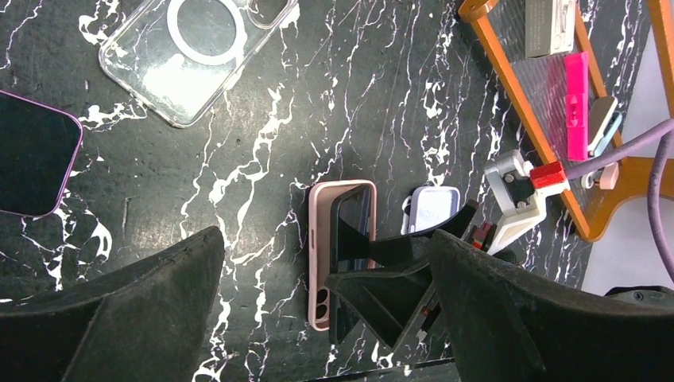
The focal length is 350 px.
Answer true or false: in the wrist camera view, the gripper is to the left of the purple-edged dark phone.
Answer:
False
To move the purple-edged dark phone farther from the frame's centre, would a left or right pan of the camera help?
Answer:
Right
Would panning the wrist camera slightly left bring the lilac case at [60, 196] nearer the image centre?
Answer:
Yes
